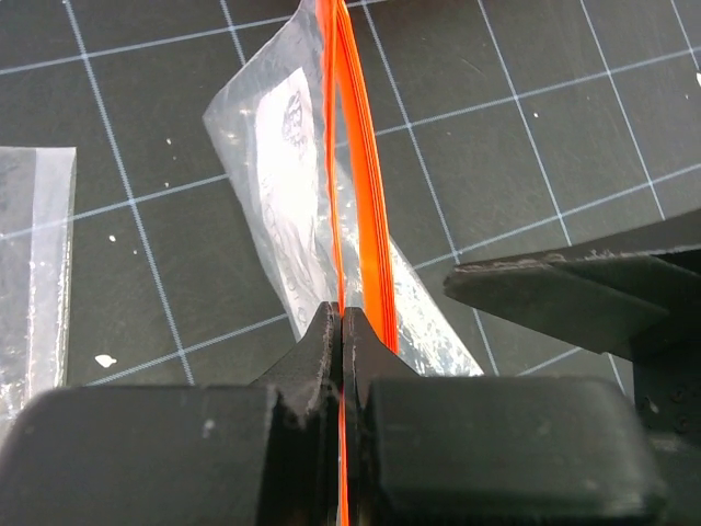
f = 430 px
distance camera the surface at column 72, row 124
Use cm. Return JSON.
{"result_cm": 28.8}
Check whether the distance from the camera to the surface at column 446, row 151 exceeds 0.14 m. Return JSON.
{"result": true}
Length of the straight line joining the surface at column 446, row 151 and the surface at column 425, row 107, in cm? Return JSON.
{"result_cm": 3.9}
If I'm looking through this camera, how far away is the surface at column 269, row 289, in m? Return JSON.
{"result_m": 0.304}
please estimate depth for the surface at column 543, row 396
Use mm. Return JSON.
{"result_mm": 34}
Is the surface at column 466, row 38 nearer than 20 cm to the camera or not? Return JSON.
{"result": false}
